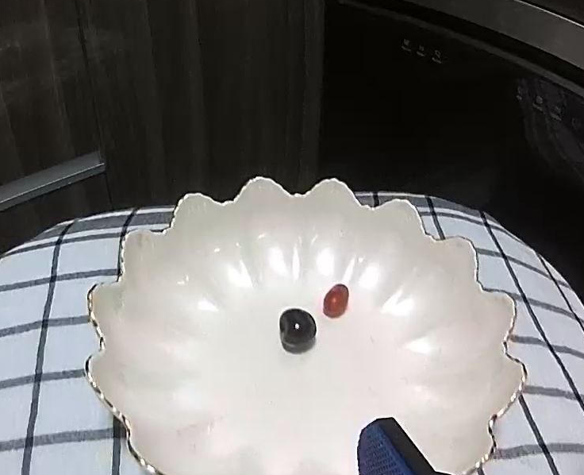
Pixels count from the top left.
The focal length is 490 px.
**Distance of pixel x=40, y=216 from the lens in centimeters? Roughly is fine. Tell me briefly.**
Pixel x=40, y=216 lies at roughly 66 cm from the camera.

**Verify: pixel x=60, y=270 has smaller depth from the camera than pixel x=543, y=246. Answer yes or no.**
yes

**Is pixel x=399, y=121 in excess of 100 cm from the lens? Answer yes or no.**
no

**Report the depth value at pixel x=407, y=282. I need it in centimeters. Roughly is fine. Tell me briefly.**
Pixel x=407, y=282 is at a depth of 39 cm.

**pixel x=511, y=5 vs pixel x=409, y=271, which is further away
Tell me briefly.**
Of pixel x=511, y=5 and pixel x=409, y=271, the one farther from the camera is pixel x=511, y=5.

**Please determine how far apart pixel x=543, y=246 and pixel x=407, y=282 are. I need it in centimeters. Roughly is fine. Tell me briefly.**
The actual distance between pixel x=543, y=246 and pixel x=407, y=282 is close to 35 cm.

